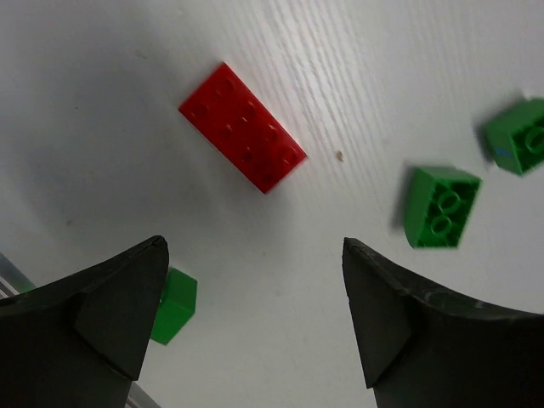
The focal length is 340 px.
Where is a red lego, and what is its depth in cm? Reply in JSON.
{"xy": [223, 110], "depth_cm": 16.1}
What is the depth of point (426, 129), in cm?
20.0
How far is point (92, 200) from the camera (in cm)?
19.2
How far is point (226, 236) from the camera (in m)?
0.213
